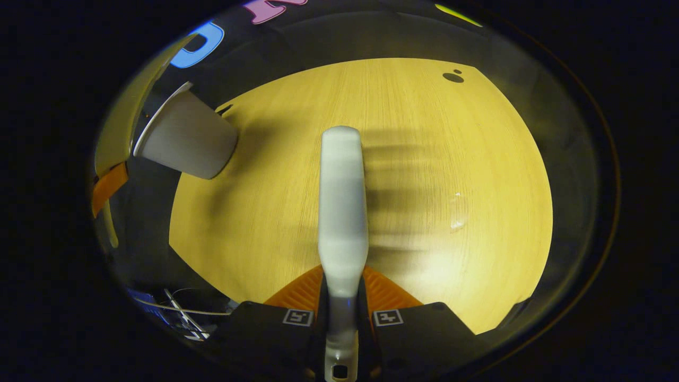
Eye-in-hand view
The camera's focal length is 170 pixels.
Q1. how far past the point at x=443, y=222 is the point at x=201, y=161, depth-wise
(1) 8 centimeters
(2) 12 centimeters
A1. 1

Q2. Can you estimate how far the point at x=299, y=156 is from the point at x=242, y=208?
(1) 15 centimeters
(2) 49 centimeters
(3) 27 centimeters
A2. 1

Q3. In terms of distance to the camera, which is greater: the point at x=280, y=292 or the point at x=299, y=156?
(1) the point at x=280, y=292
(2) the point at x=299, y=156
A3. 2

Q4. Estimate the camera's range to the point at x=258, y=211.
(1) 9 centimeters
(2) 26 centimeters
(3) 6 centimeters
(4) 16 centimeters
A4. 2

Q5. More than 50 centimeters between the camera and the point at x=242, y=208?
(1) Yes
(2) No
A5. 2

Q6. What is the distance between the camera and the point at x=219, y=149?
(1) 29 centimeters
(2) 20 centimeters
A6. 1

